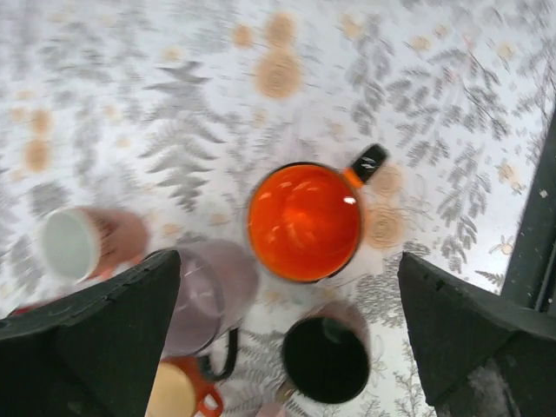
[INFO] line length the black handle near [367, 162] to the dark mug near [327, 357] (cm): 17.3
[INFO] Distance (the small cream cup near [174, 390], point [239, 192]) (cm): 19.7
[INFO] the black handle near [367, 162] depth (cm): 31.8
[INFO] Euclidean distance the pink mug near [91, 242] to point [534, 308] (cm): 38.2
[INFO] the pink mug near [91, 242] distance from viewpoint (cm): 33.2
